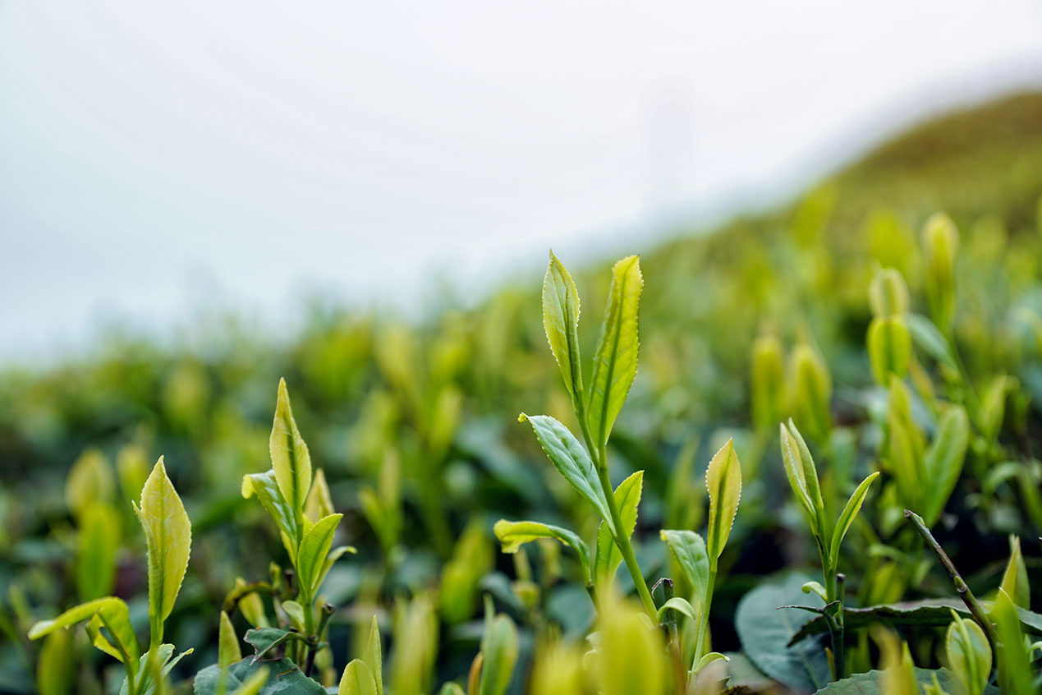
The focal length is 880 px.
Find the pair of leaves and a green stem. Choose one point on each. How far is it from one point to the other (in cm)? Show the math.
Pair of leaves: pixel (608, 342), depth ≈ 18.3 cm
Green stem: pixel (624, 539), depth ≈ 18.2 cm
Offset across the image ≈ 4.1 cm
Depth offset = 18.3 - 18.2 = 0.1 cm
Straight-line distance = √(offset across the image² + depth offset²) = √(4.1² + 0.1²) = 4.1 cm
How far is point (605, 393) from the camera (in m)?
0.184
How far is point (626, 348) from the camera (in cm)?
18.2
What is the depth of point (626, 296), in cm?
18.0
